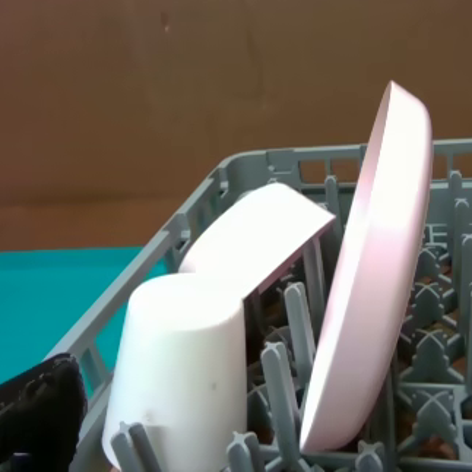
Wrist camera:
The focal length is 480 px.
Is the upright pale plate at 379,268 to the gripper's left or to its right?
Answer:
right
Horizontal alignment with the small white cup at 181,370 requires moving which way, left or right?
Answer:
left
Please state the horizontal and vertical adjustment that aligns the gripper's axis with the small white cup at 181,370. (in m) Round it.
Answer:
left by 0.06 meters; down by 0.09 meters
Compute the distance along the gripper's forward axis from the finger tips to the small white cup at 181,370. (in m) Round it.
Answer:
0.10 meters
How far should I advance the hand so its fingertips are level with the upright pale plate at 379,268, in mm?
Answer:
63 millimeters
